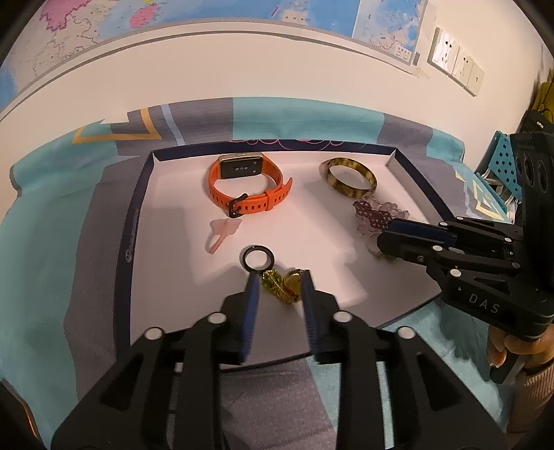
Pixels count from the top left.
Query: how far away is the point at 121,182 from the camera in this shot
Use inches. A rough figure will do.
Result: 7 inches
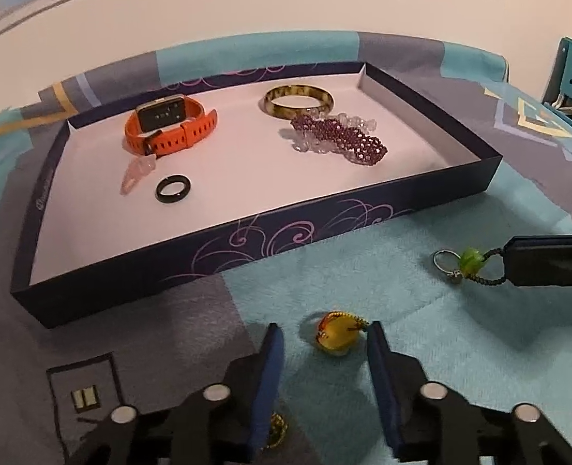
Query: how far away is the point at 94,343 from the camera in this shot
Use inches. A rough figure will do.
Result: 5 inches
